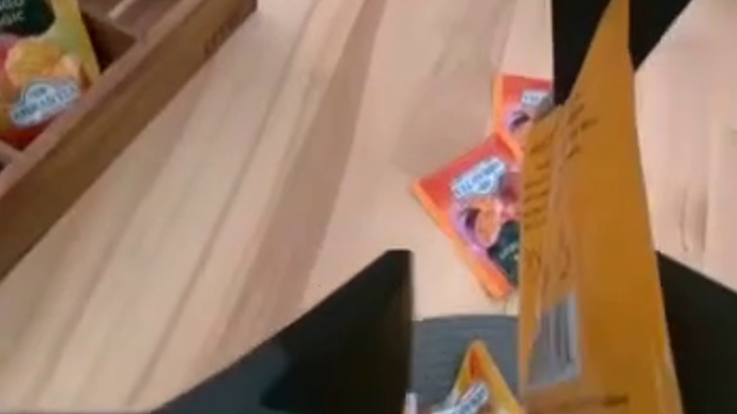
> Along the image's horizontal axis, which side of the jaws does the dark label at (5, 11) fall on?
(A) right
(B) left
B
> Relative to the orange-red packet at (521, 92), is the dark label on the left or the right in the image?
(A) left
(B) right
A
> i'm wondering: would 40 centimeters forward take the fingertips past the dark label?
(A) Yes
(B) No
A
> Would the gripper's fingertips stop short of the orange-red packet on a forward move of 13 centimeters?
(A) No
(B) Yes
B
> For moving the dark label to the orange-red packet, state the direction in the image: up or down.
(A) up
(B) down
B
